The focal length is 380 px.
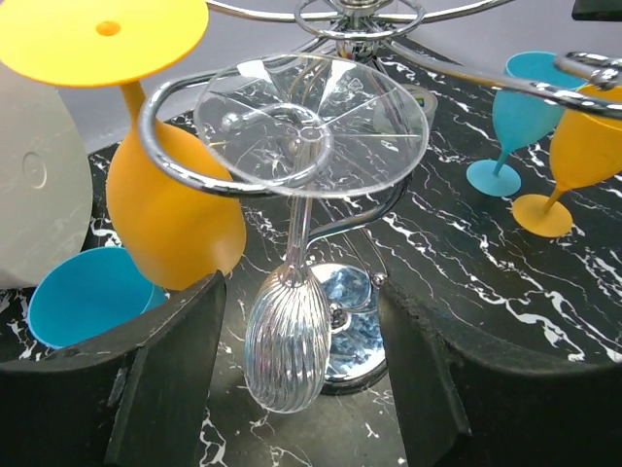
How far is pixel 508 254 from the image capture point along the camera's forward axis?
465 mm

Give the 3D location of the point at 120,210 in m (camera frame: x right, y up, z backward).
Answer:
(-0.100, 0.014, -0.207)

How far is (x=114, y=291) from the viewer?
310mm

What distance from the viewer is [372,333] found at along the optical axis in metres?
0.387

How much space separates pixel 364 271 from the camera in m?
0.437

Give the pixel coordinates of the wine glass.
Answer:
(287, 350)

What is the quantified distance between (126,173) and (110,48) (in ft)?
0.250

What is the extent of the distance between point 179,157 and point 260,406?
270 millimetres

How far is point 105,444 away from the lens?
66 mm

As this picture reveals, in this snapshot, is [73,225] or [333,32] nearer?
[333,32]

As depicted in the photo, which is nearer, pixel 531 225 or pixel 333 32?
pixel 333 32

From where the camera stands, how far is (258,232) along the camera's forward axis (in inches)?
19.57

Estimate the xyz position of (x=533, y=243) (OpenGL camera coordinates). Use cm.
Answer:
(28.8, -1.0, -47.4)

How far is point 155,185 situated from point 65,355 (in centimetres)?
13.6

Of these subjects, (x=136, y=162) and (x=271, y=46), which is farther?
(x=271, y=46)

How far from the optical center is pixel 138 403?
0.245 ft

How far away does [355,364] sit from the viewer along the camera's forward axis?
1.207 feet

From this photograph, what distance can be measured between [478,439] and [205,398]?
0.088 metres
